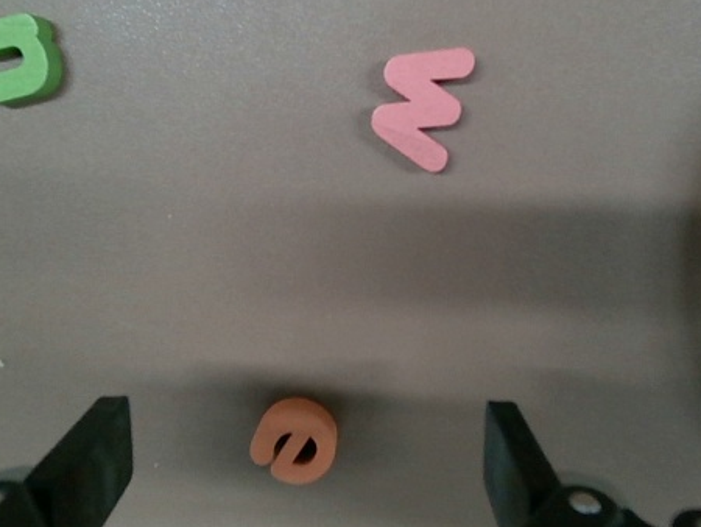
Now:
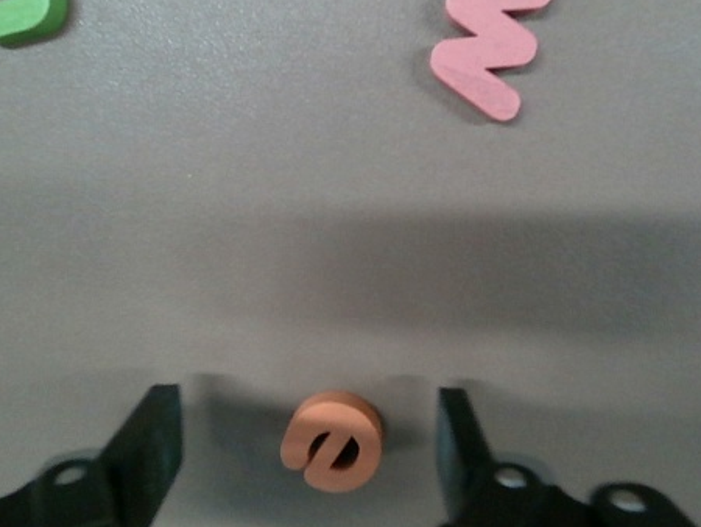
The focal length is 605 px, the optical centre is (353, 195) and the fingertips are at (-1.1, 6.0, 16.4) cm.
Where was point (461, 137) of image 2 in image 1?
[400, 184]
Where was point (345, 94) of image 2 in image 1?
[301, 147]
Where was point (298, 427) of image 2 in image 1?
[265, 428]
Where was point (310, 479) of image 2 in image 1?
[276, 473]
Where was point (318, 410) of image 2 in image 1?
[281, 414]
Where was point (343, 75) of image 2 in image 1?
[299, 131]
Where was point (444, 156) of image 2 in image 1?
[386, 199]
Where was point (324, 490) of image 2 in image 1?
[289, 482]
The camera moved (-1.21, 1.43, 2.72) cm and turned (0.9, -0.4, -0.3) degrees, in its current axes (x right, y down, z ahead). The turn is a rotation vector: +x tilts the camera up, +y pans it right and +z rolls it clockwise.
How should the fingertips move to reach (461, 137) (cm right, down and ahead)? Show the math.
Same point in image 1: (400, 184)
Lens distortion: small
Corrected for the turn = (400, 184) rotated by (-0.9, 0.4, 0.3) degrees = (404, 194)
Parallax in x = 404 − 461 = -57 px
Pixels from centre = 404 − 353 = 51 px
Depth = (focal length × move right − pixels from centre × move ahead) ÷ parallax = (605 × (-1.21) − 51 × 2.72) ÷ (-57) = (-732.05 − 138.72) ÷ (-57) = -870.77 ÷ (-57) = 15.3 cm
Right of the camera = (x − centre x) × depth ÷ focal length = (461 − 353) × 15.3 ÷ 605 = 2.7 cm
Down from the camera = (y − centre y) × depth ÷ focal length = (137 − 195) × 15.3 ÷ 605 = -1.5 cm
From the fingertips = (right, down, depth) − fingertips = (2.7, -1.5, 15.3) − (-1.1, 6.0, 16.4) = (3.8, -7.5, -1.1) cm
Between the fingers? no
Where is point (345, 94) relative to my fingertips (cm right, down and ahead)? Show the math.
Same point in image 1: (301, 147)
Lens distortion: small
Corrected for the turn = (301, 147) rotated by (-0.9, 0.4, 0.3) degrees = (306, 156)
Parallax in y = 156 − 94 = 62 px
Pixels from centre = 156 − 195 = -39 px
Depth = (focal length × move down − pixels from centre × move ahead) ÷ parallax = (605 × 1.43 − (-39) × 2.72) ÷ 62 = (865.15 − (-106.08)) ÷ 62 = 971.23 ÷ 62 = 15.7 cm
Right of the camera = (x − centre x) × depth ÷ focal length = (345 − 353) × 15.7 ÷ 605 = -0.2 cm
Down from the camera = (y − centre y) × depth ÷ focal length = (94 − 195) × 15.7 ÷ 605 = -2.6 cm
From the fingertips = (right, down, depth) − fingertips = (-0.2, -2.6, 15.7) − (-1.1, 6.0, 16.4) = (0.9, -8.6, -0.7) cm
Between the fingers? no
